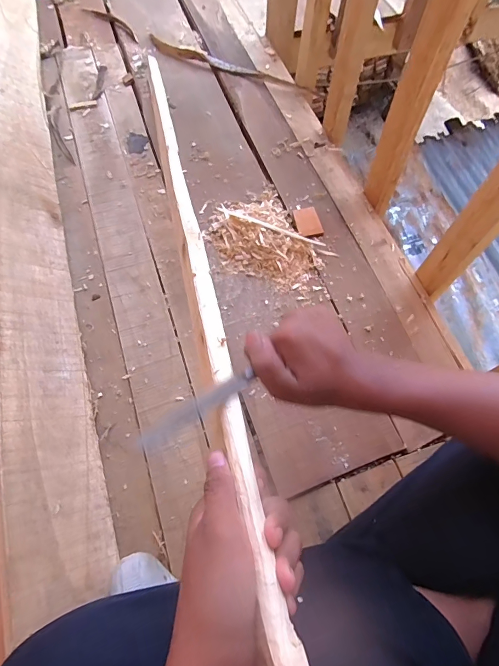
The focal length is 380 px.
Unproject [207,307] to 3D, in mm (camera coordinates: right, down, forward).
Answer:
(-40, -24, 365)

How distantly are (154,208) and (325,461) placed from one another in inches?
21.17

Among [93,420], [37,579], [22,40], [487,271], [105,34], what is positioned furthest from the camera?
[487,271]

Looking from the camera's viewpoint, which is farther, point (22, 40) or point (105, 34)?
point (105, 34)

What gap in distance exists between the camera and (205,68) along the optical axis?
0.907 m

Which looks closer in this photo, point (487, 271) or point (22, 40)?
point (22, 40)

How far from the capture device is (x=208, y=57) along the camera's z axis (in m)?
0.926

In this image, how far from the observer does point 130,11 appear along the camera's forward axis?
1007 millimetres

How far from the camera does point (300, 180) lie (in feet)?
2.480

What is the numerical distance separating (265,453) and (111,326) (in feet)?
1.034

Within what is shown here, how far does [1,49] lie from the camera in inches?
31.42

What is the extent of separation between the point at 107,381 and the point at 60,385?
0.217ft

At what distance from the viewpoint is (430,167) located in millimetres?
1347

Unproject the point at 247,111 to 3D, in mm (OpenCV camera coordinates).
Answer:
(-6, -495, 850)

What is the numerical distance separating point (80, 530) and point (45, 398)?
17.2 centimetres

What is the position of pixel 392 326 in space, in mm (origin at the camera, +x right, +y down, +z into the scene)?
(235, -11, 626)

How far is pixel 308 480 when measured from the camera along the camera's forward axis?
1.721 ft

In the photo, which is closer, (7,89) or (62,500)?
(62,500)

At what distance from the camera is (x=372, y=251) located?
2.243ft

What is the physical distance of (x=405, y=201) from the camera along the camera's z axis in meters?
1.269

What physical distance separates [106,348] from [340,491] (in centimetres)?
40.7

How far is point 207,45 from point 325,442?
3.243ft

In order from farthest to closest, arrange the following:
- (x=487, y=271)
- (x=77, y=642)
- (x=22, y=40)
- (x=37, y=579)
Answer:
(x=487, y=271) → (x=22, y=40) → (x=37, y=579) → (x=77, y=642)
